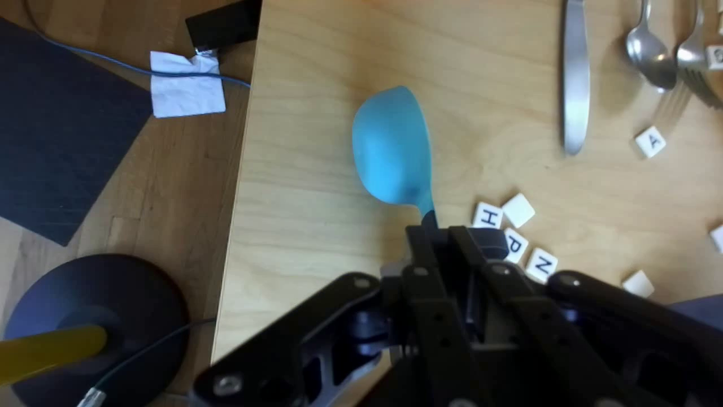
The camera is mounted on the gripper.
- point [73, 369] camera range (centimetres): 85.9
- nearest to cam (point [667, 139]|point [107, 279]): point [667, 139]
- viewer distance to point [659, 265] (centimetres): 31.2
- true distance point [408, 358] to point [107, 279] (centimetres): 98.7
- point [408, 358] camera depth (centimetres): 9.5
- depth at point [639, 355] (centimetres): 10.3
